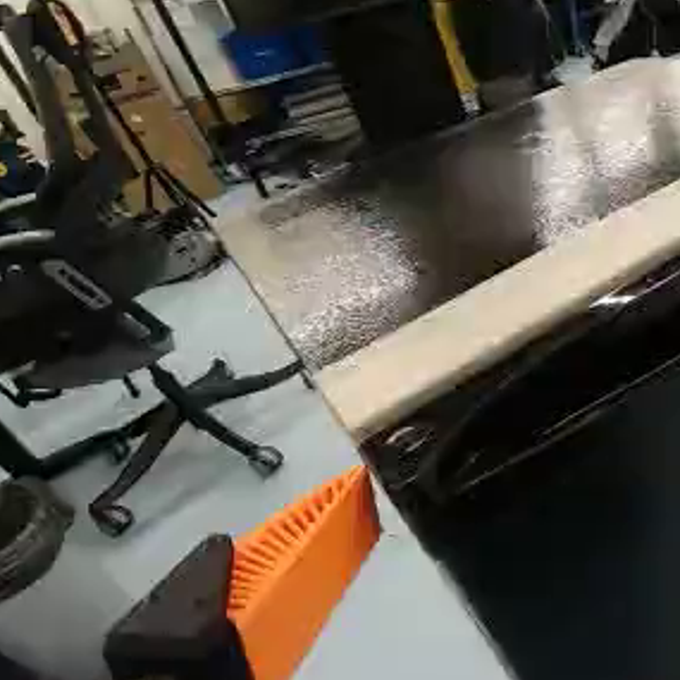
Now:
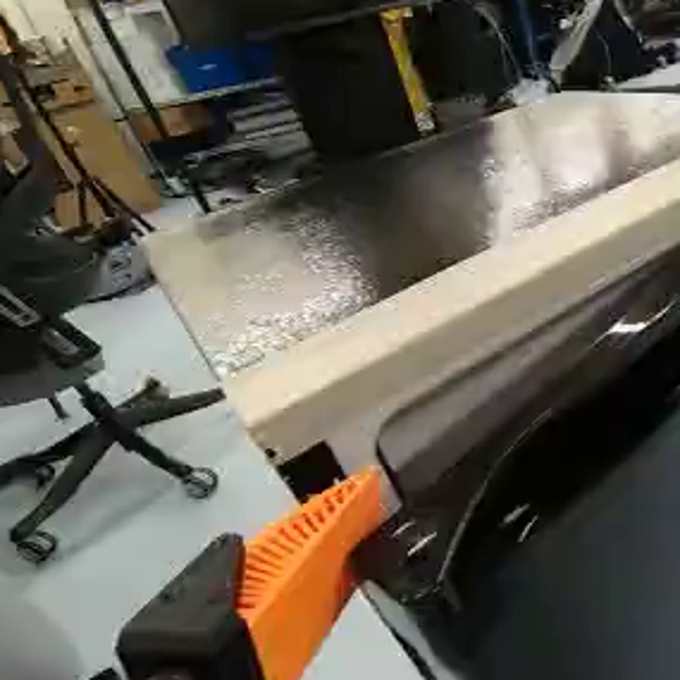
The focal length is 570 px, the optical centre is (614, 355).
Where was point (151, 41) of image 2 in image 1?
[208, 29]
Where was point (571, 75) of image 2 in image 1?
[616, 50]
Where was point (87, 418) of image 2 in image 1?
[159, 398]
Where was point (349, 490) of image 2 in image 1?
moved
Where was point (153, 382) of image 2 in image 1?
[219, 363]
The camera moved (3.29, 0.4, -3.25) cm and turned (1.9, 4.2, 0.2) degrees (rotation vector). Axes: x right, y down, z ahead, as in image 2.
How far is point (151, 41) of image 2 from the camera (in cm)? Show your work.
Same point in image 1: (208, 29)
Lens distortion: too large to triangulate
Depth ≈ 364.4 cm
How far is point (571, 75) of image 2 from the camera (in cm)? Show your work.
Same point in image 1: (616, 50)
Lens distortion: small
Without the rotation = (616, 50) rotated by (-1.9, -4.2, -0.2) degrees = (573, 73)
Parallax in x = 573 - 571 = 2 px, too small to triangulate
Depth ≈ 523.3 cm
